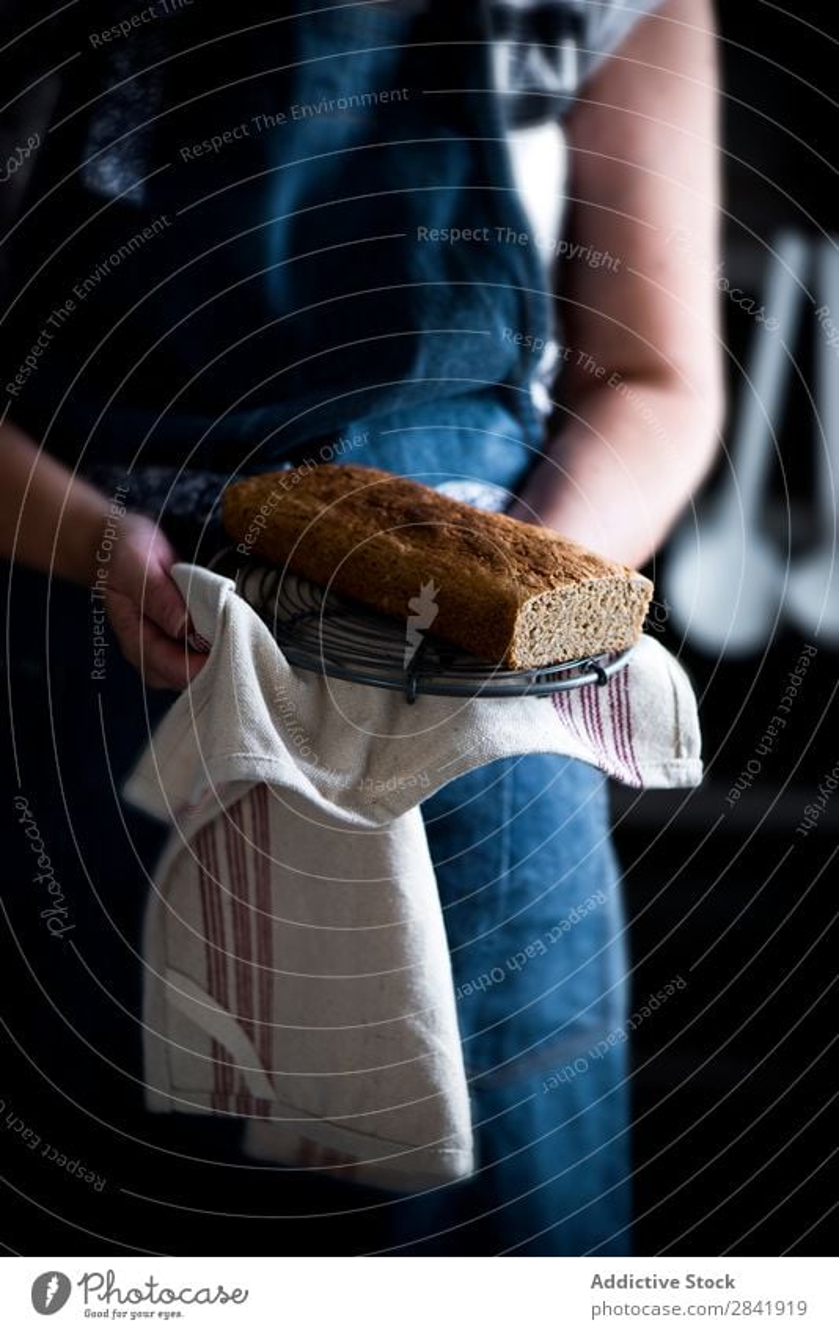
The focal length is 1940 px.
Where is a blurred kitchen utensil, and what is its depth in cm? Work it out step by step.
Position in the image: (729, 525)
Opposite edges: (710, 651), (795, 233)
Span in the image = √((795 − 710)² + (651 − 233)²) = 427 px
Physical span ≈ 31.0 cm
Depth = focal length × physical span / span in the image = 1940 × 31.0 / 427 = 140.8 cm
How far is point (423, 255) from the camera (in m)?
0.847
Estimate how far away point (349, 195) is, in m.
0.855
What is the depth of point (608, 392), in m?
0.873
